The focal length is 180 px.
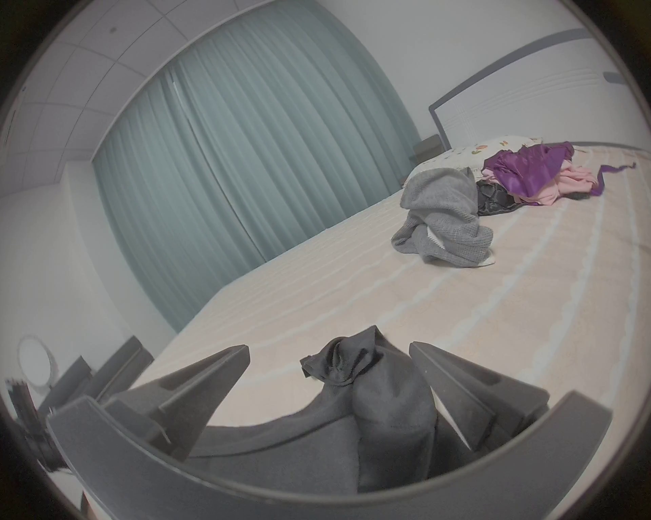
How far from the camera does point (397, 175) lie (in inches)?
53.68

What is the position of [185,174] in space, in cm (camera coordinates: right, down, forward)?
(-123.0, -75.9, 120.6)

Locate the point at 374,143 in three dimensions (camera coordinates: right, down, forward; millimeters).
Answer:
(408, -956, 1242)

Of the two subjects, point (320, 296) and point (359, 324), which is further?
point (320, 296)

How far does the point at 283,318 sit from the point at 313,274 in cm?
17.3

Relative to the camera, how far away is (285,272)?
2.146 feet

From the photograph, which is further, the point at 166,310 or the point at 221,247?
the point at 166,310

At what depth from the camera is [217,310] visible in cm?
68.7

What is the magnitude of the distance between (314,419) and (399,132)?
179.1 cm

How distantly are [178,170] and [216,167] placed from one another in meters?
0.414

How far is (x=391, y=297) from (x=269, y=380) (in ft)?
0.670

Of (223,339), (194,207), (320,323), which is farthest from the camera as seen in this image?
(194,207)

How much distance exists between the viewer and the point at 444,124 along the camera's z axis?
0.852 meters

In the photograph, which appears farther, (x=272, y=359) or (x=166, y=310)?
(x=166, y=310)

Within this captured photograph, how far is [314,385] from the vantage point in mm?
168

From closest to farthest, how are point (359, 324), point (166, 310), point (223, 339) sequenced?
1. point (359, 324)
2. point (223, 339)
3. point (166, 310)

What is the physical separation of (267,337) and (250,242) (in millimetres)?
1280

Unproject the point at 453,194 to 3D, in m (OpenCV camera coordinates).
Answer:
(0.205, -0.105, 0.230)

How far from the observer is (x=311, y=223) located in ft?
4.608

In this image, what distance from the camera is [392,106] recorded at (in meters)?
1.141

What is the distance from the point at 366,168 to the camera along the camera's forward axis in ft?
4.221

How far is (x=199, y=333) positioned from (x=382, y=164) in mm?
1611

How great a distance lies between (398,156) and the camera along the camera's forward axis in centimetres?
131.5
